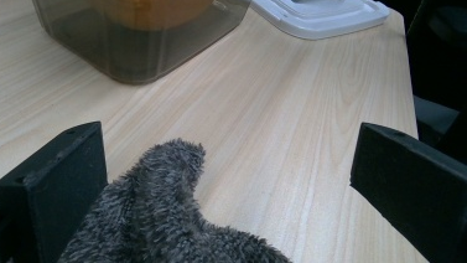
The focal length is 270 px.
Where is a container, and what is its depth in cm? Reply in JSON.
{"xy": [135, 16], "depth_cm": 16.8}
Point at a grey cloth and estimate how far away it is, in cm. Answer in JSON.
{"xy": [145, 225], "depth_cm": 10.9}
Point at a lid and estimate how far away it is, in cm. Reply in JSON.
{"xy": [331, 11], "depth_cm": 37.9}
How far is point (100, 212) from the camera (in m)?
0.128
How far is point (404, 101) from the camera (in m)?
0.284
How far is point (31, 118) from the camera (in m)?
0.177
